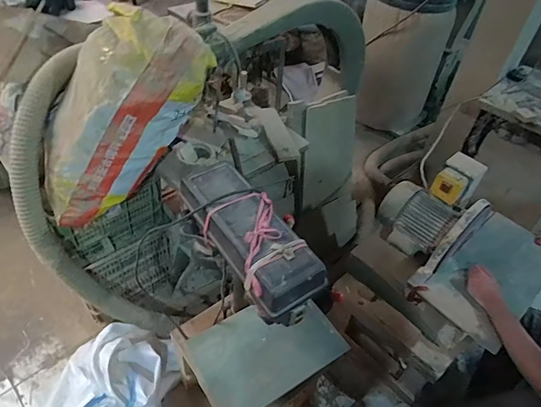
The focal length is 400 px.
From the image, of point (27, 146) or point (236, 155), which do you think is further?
point (236, 155)

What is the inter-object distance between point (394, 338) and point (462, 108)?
3.178 feet

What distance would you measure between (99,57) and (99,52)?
0.016 meters

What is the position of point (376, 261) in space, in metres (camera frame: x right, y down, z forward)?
(0.371, 0.203, 1.393)

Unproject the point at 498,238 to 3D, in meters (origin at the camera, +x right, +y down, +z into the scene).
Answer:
(0.716, 0.110, 1.255)

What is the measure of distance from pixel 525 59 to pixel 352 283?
1132 millimetres

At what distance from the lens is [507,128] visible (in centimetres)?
153.8

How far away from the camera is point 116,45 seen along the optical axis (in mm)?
998

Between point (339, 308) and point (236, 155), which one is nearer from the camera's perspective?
point (236, 155)

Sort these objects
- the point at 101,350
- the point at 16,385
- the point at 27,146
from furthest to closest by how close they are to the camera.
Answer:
the point at 16,385 → the point at 101,350 → the point at 27,146

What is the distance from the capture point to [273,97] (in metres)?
2.307

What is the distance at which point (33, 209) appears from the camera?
115.8 cm

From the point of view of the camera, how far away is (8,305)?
1.678 metres

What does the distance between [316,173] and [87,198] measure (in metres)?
0.912

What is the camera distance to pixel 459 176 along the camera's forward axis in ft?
4.003

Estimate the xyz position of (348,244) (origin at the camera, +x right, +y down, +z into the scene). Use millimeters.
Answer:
(368, 195, 1896)

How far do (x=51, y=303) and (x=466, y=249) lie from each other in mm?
1619

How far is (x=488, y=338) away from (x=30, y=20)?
1546 millimetres

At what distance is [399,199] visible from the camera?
50.96 inches

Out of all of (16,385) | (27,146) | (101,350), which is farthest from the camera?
(16,385)

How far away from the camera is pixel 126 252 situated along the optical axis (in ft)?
5.058

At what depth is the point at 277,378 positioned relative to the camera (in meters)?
0.938

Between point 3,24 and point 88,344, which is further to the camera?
point 88,344
